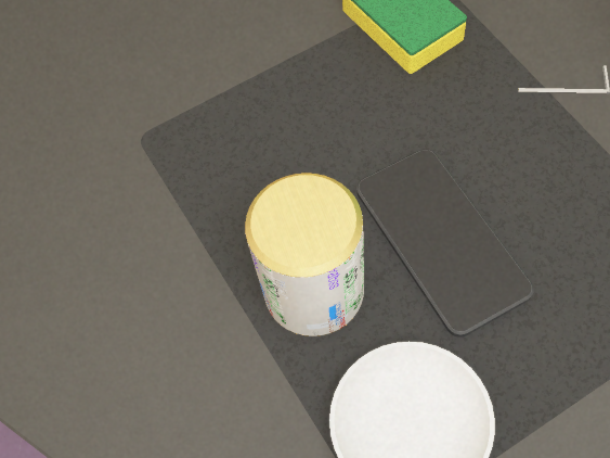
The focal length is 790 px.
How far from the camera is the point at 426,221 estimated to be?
601mm

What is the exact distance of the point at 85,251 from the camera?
2.036 ft

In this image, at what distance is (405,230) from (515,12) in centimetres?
24.9

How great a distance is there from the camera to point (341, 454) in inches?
20.00

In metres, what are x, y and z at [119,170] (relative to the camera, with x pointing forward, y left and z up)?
(0.654, 0.151, 0.047)

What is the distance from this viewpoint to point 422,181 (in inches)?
24.33

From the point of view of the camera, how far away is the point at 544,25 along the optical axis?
695mm

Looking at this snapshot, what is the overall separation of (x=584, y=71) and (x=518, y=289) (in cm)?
22.1

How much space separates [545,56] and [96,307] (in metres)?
0.426

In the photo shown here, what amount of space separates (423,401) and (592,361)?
12.4 centimetres

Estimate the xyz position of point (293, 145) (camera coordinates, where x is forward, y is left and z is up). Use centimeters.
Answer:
(65.3, 1.0, 6.8)

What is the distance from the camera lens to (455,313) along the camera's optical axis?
56.4 cm

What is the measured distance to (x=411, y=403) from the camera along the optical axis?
1.772 ft

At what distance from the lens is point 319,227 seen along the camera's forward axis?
49.0cm

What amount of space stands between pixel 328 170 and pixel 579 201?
19.8 centimetres

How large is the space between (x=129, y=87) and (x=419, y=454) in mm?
395

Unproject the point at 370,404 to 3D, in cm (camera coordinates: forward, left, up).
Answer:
(54.1, -4.5, -12.0)

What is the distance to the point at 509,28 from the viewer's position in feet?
2.282
